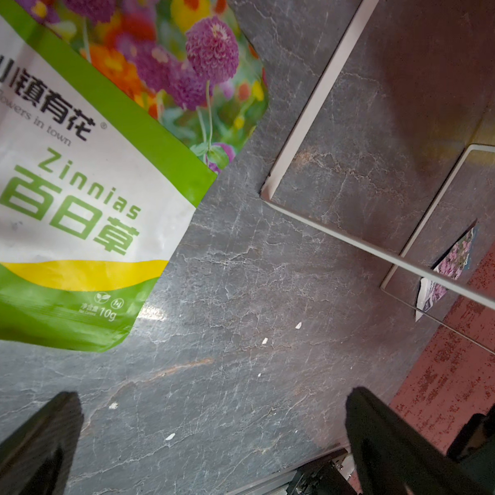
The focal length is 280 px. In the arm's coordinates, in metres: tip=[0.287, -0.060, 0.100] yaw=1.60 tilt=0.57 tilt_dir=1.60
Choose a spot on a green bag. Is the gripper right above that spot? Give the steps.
Green bag: pixel (25, 192)
Spot straight below the gripper: (133, 282)
Gap right in the picture: about -0.037 m
Gap up in the picture: about 0.055 m
Picture right, in the arm's axes = (cos(yaw), sin(yaw)) = (cos(1.60), sin(1.60)) = (-0.029, 1.000)
Picture up, in the arm's axes = (-sin(yaw), cos(yaw)) = (-1.000, -0.029)
Move = gap right * picture right + gap up * picture up = -0.037 * (-0.029, 1.000) + 0.055 * (-1.000, -0.029) = (-0.054, -0.039) m
Target = tip + move = (0.287, -0.060) + (-0.054, -0.039) = (0.233, -0.099) m
Length of the move = sqrt((-0.054)^2 + (-0.039)^2) = 0.067 m
Lined up (within 0.02 m)? 0.067 >= 0.02, so no
